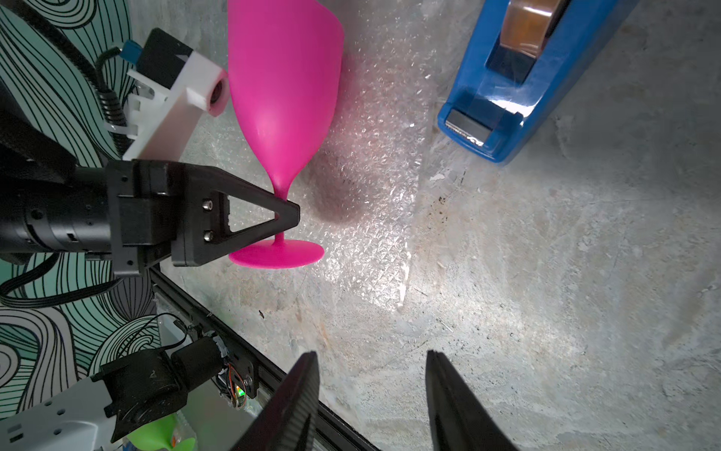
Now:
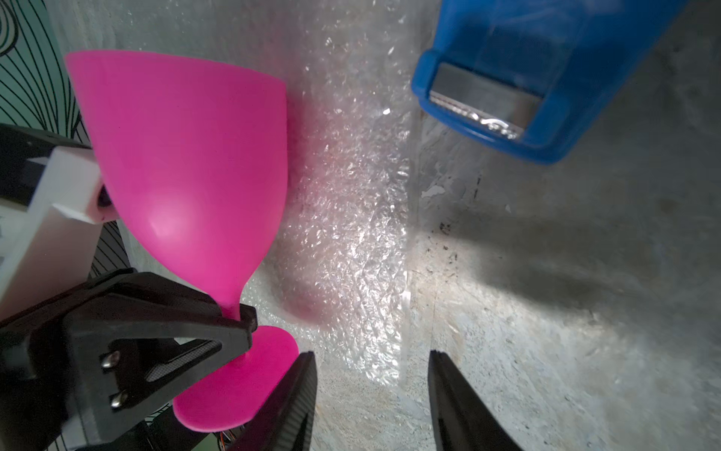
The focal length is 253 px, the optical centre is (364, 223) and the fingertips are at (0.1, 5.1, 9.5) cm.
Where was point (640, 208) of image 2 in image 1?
[541, 193]
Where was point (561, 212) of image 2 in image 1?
[506, 194]
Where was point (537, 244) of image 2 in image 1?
[492, 211]
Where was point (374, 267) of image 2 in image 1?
[391, 223]
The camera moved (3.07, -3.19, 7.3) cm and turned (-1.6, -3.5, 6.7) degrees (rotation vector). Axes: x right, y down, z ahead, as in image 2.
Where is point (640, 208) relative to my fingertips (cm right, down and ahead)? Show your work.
Match in image 1: (541, 193)
Lens distortion: small
Without the rotation = (541, 193) rotated by (1.6, 3.5, -6.7) degrees = (561, 162)
Parallax in x = 561 - 640 = -79 px
Pixels from centre = 561 - 364 = 197 px
Depth = (focal length · move right - pixels from centre · move ahead) / parallax = (253 · 3.07 - 197 · 7.3) / (-79) = (776.71 - 1438.1) / (-79) = -661.39 / (-79) = 8.4 cm
Right of the camera = (x - centre x) · depth / focal length = (640 - 364) · 8.4 / 253 = 9.2 cm
Down from the camera = (y - centre y) · depth / focal length = (208 - 223) · 8.4 / 253 = -0.5 cm
Offset = (right, down, depth) - fingertips = (9.2, -0.5, 8.4) - (0.1, 5.1, 9.5) = (9.1, -5.6, -1.1) cm
Would closing now pinch that exact spot? no
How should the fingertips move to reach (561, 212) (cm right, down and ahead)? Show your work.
Match in image 1: (506, 194)
Lens distortion: small
Without the rotation = (506, 194) rotated by (1.6, 3.5, -6.7) degrees = (523, 168)
Parallax in y = 168 - 212 = -44 px
Pixels from centre = 168 - 223 = -55 px
Depth = (focal length · move down - pixels from centre · move ahead) / parallax = (253 · (-3.19) - (-55) · 7.3) / (-44) = (-807.07 - (-401.5)) / (-44) = -405.57 / (-44) = 9.2 cm
Right of the camera = (x - centre x) · depth / focal length = (561 - 364) · 9.2 / 253 = 7.2 cm
Down from the camera = (y - centre y) · depth / focal length = (212 - 223) · 9.2 / 253 = -0.4 cm
Offset = (right, down, depth) - fingertips = (7.2, -0.4, 9.2) - (0.1, 5.1, 9.5) = (7.1, -5.5, -0.3) cm
Would closing now pinch that exact spot? no
